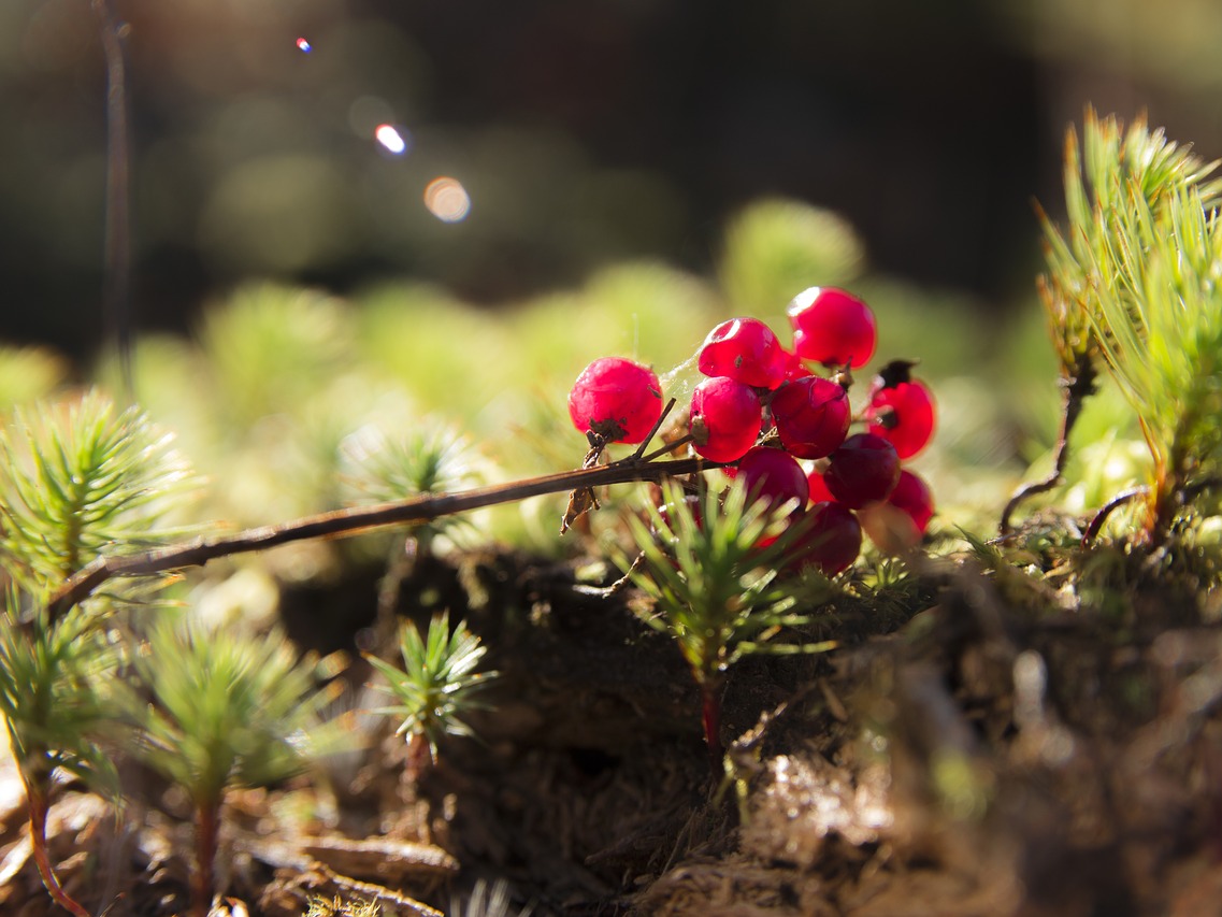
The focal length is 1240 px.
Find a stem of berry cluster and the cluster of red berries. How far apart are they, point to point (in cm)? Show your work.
Stem of berry cluster: pixel (362, 520), depth ≈ 10.0 cm
Cluster of red berries: pixel (791, 421), depth ≈ 10.4 cm
Offset across the image ≈ 3.6 cm
Depth offset = 10.4 − 10.0 = 0.4 cm
Total distance = √(offset across the image² + depth offset²) = √(3.6² + 0.4²) = 3.6 cm
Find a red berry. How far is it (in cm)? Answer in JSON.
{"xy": [615, 400], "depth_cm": 10.4}
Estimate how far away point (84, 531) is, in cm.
10.4
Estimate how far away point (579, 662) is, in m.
0.115
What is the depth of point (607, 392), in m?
0.104
